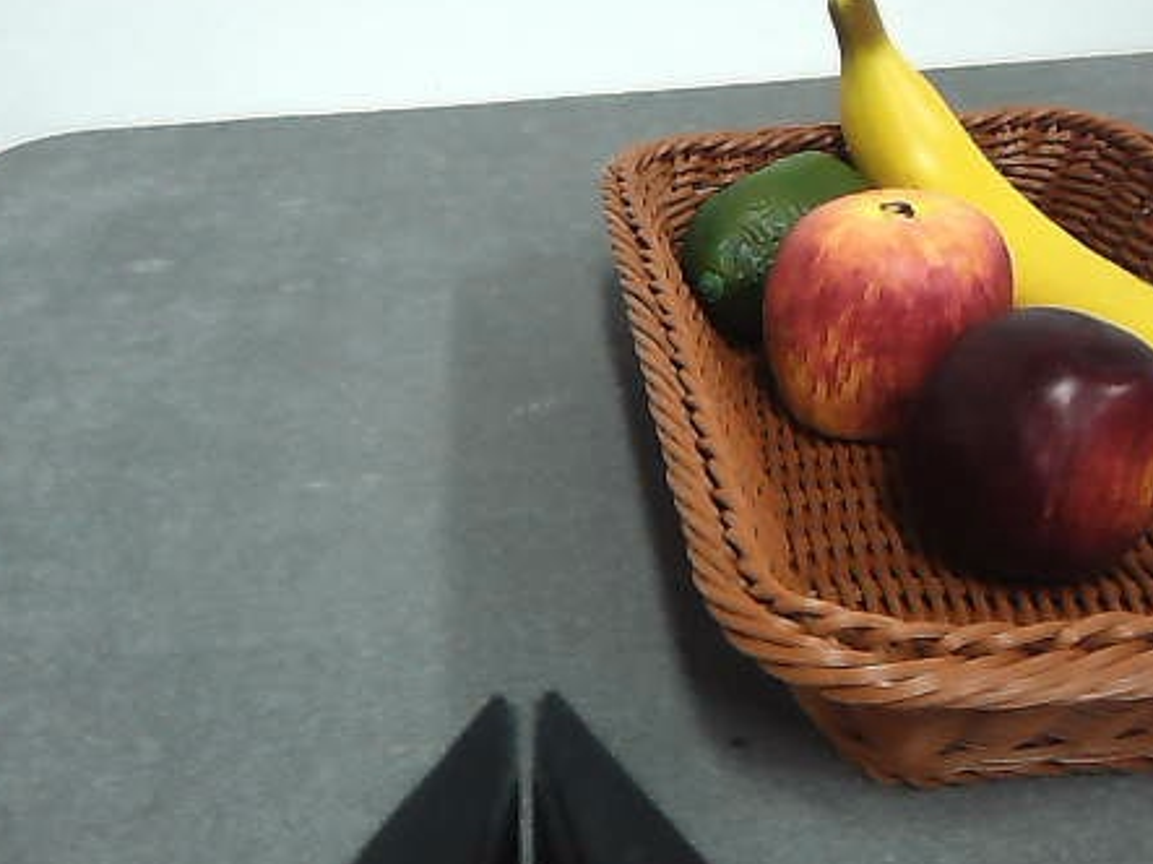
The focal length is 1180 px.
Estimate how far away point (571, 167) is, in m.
0.614
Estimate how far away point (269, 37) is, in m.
0.679
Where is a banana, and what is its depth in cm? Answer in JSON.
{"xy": [1029, 238], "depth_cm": 37.0}
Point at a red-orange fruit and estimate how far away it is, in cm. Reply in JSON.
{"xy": [883, 308], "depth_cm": 32.6}
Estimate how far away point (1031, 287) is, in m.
0.357
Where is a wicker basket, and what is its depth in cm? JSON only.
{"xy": [1029, 602], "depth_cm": 29.4}
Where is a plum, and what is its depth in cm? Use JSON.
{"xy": [1044, 441], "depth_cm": 27.1}
